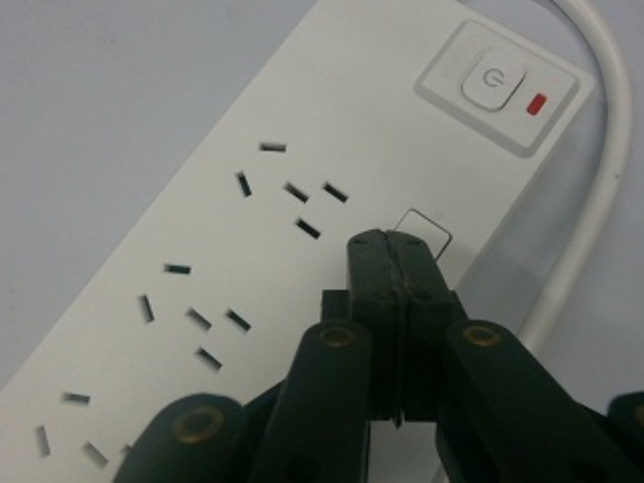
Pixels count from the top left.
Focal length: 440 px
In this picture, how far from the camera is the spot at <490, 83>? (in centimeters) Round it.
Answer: 12
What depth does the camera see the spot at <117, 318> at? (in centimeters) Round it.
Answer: 13
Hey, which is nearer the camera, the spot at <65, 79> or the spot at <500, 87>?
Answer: spot at <500, 87>
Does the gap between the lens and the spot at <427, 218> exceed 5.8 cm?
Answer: yes
